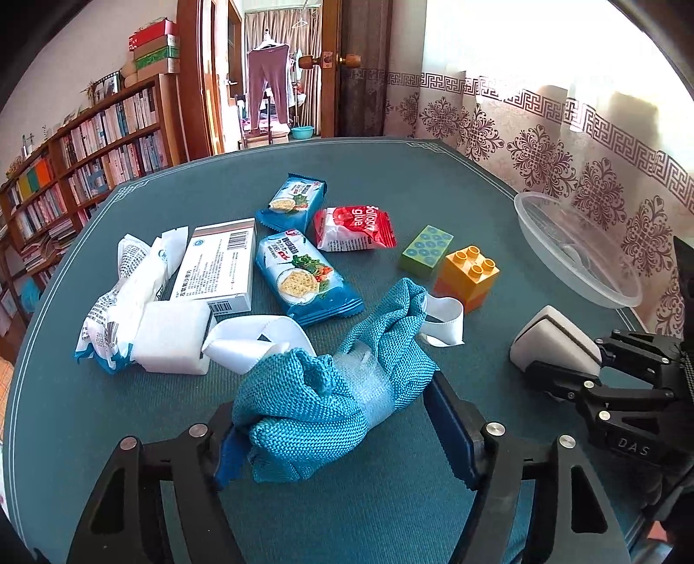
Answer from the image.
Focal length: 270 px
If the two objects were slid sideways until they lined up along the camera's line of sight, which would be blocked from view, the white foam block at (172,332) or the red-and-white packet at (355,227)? the red-and-white packet
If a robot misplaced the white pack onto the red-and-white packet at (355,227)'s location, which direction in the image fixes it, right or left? left
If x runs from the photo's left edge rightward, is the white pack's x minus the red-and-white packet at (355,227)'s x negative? yes
